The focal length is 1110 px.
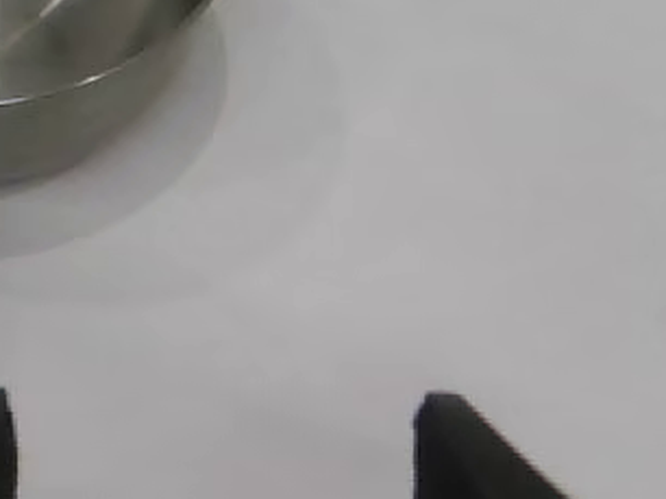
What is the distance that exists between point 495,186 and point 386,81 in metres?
0.070

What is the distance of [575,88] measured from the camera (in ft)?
1.671

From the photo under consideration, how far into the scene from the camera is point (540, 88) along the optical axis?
506 millimetres

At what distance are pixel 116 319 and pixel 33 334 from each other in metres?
0.030

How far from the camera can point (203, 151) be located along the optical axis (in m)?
0.454

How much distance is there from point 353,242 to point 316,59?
4.04 inches

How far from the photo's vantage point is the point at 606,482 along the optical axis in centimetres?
39.2

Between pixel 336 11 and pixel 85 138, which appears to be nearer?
pixel 85 138

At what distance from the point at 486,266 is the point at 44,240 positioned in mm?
170

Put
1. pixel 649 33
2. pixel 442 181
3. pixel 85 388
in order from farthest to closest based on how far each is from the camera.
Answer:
1. pixel 649 33
2. pixel 442 181
3. pixel 85 388

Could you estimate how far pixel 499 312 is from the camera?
0.428 meters

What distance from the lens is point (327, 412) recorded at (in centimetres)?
39.0

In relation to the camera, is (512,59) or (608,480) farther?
(512,59)

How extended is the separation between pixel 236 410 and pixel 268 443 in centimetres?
1.6

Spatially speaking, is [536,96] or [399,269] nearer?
[399,269]

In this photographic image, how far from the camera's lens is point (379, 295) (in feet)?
1.391

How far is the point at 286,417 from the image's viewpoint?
1.269ft

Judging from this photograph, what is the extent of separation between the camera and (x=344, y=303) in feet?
1.374

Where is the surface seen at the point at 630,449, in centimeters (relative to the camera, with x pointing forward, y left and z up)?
(40.1, -10.0, -6.8)

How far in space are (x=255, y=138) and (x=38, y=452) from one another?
0.163 m

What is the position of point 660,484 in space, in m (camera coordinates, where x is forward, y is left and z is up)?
(0.395, -0.108, -0.078)

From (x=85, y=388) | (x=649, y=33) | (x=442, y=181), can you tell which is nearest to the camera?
(x=85, y=388)

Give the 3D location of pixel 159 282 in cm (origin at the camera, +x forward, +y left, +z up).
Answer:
(41.2, 6.4, -1.2)
